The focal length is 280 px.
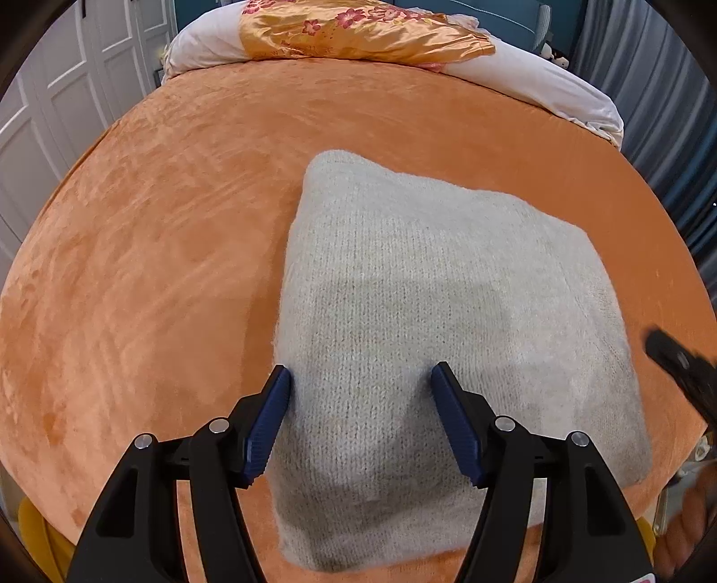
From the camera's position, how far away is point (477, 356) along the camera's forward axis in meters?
0.118

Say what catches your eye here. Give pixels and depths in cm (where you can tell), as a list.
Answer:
- orange floral satin cover (358, 32)
- light grey knitted garment (426, 323): 12.2 cm
- white duvet (537, 72)
- orange bedspread (157, 268): 18.8 cm

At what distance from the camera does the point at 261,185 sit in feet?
0.801

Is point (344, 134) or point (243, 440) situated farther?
point (344, 134)

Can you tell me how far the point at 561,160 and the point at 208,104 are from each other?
2.263 feet

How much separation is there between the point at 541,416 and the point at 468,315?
66mm

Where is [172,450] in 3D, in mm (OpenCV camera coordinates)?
(-60, 47, 64)

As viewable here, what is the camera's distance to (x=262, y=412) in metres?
0.082

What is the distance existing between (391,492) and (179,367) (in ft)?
0.500

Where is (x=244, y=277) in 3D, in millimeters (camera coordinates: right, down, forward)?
(-86, -18, 192)

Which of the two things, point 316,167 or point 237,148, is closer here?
point 316,167

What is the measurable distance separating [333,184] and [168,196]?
0.205m

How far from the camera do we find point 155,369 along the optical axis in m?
0.151

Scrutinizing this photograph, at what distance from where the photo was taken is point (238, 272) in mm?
194

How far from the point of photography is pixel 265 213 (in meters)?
0.224

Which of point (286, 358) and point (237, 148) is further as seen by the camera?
point (237, 148)

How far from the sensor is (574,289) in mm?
145

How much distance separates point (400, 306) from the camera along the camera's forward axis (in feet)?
0.407
